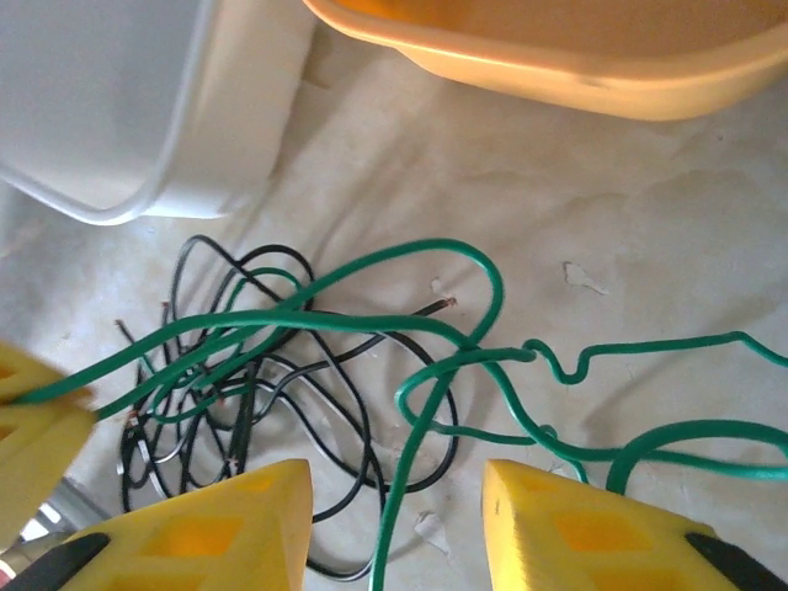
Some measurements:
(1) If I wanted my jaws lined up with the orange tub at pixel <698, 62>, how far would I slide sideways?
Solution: right 2.4 in
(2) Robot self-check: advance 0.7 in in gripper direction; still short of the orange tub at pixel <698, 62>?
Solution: yes
